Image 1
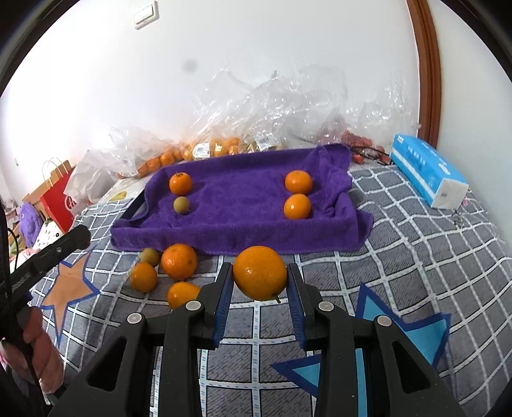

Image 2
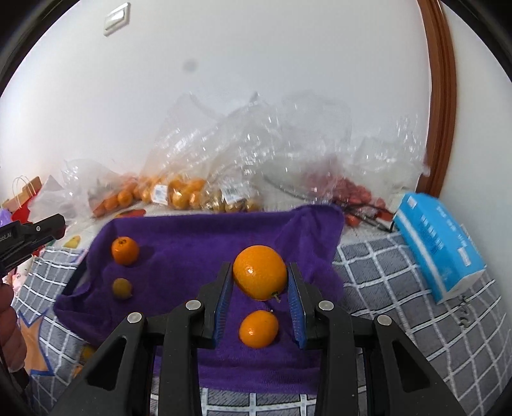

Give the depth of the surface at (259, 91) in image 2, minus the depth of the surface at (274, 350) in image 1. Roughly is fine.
205 millimeters
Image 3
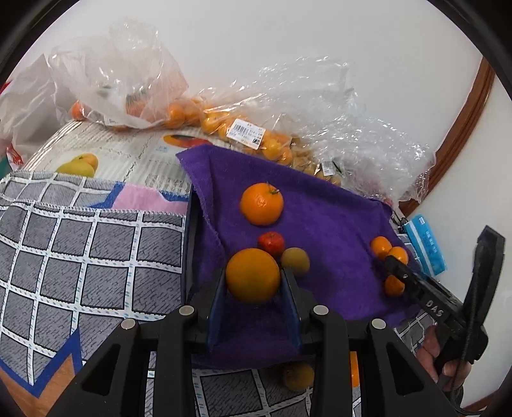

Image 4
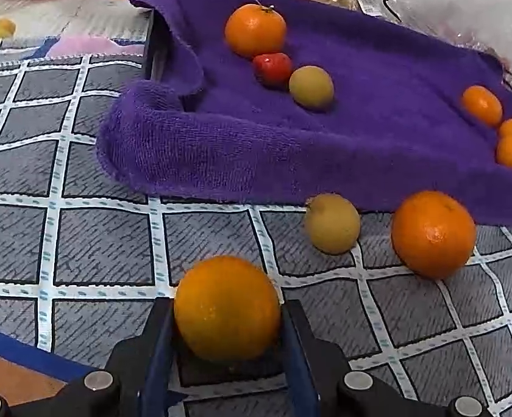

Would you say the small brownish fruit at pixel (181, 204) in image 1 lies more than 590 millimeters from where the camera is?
No
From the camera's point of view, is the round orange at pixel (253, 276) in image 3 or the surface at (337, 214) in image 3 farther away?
The surface at (337, 214) in image 3
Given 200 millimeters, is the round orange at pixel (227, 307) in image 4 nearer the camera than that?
Yes
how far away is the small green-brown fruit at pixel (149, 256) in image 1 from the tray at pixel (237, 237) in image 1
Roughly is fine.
About 114 millimeters
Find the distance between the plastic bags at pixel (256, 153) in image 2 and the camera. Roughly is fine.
About 292 millimeters
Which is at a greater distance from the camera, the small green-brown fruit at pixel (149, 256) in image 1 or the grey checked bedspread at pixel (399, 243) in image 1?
The small green-brown fruit
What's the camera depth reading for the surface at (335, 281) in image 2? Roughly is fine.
About 161 millimeters
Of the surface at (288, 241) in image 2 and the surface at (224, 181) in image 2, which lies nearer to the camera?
The surface at (288, 241) in image 2
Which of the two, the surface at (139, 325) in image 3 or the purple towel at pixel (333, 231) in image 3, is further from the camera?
The purple towel at pixel (333, 231) in image 3
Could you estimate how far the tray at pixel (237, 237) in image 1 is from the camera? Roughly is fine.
About 204 millimeters
